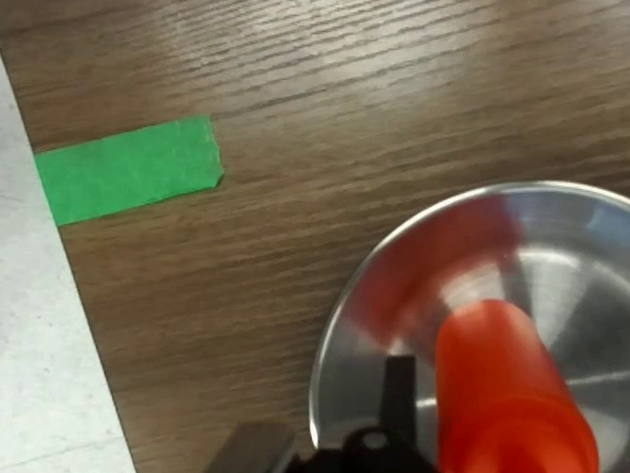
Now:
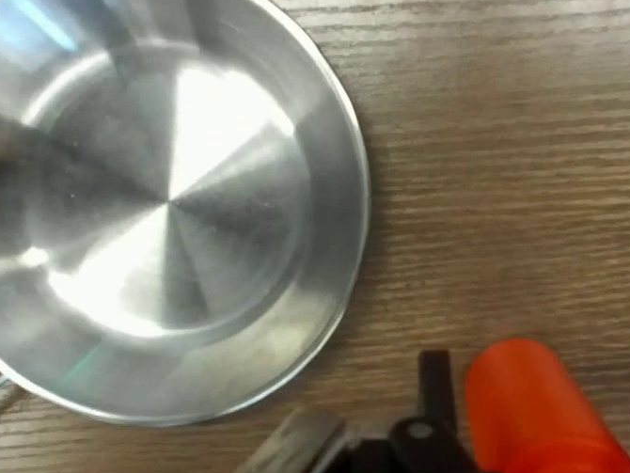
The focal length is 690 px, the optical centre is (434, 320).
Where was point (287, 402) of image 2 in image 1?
out of view
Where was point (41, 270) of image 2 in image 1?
hidden
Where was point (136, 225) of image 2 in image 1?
hidden
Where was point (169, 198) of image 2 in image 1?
hidden
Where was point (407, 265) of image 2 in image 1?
out of view
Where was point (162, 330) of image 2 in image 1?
out of view
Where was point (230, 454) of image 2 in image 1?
out of view
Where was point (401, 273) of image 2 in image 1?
out of view
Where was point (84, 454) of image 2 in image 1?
out of view
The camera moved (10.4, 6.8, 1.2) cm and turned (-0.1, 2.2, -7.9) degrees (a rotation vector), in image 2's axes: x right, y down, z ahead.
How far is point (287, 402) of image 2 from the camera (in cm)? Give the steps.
Match in image 1: out of view, so can't triangulate
Depth ≈ 24.6 cm
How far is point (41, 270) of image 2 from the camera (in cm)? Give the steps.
Match in image 1: hidden, so can't triangulate
Depth ≈ 23.2 cm
